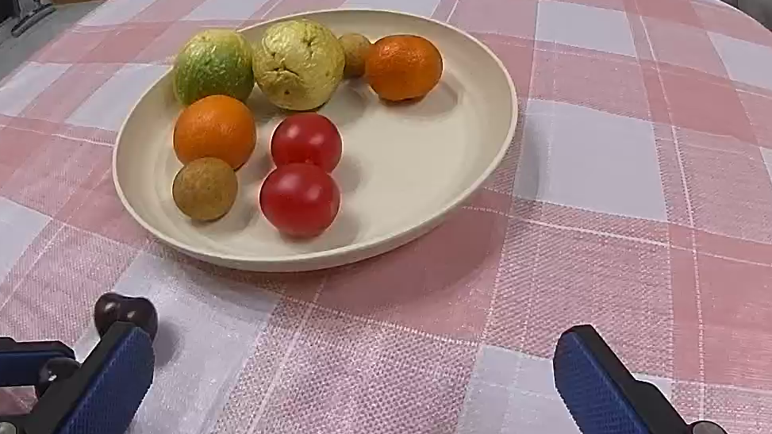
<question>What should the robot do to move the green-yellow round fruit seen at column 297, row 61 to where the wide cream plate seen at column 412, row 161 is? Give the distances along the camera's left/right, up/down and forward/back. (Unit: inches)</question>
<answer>right: 2.1 inches, down: 1.9 inches, back: 0.2 inches</answer>
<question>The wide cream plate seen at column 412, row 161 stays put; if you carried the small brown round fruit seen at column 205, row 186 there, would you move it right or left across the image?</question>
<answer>right</answer>
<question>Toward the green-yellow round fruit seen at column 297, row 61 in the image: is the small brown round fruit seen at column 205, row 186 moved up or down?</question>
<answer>up</answer>
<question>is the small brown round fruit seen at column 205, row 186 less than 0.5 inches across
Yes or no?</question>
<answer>no</answer>
